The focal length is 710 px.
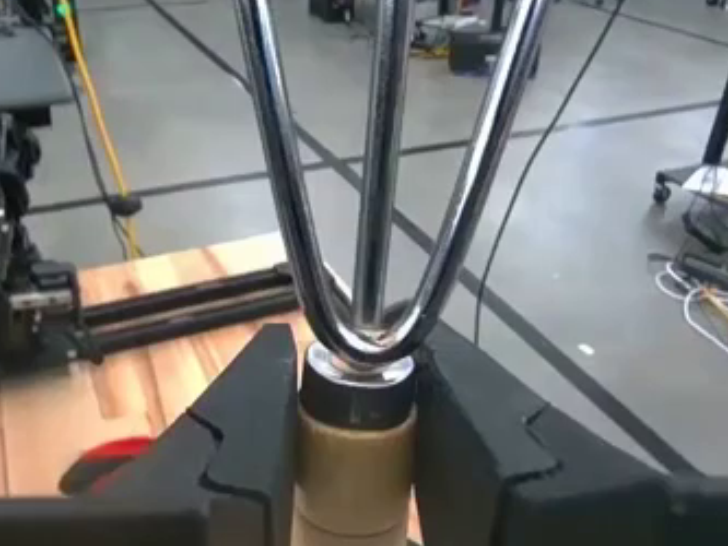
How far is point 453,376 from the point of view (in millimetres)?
86

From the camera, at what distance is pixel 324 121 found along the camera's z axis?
12.358ft

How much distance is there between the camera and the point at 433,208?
3.009m

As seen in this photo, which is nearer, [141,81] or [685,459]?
[685,459]

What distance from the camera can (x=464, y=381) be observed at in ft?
0.278

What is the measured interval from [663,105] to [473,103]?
1098 millimetres

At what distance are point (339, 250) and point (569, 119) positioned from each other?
192.9cm

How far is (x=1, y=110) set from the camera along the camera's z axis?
1.011 metres

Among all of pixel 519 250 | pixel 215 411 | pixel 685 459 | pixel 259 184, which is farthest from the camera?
pixel 259 184

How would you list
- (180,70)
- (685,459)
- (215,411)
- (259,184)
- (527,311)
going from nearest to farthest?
(215,411), (685,459), (527,311), (259,184), (180,70)

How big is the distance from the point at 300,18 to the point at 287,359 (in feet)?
19.225

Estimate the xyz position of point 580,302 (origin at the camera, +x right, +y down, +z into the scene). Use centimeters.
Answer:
(71.6, 9.4, 249.0)

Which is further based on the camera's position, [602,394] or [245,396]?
[602,394]

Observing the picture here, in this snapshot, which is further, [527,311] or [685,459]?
[527,311]

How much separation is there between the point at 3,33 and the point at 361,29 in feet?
14.233

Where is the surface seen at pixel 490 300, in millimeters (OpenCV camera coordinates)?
(417, 88, 2464)

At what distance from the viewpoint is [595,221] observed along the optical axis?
9.801 ft

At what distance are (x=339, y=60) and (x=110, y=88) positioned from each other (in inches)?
61.14

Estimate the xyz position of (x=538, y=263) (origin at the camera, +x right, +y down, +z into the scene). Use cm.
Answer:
(63.0, -4.1, 269.5)

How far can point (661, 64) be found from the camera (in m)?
4.974

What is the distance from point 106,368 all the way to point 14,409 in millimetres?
103

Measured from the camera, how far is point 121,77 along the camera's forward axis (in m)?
4.255

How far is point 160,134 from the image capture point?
11.539ft
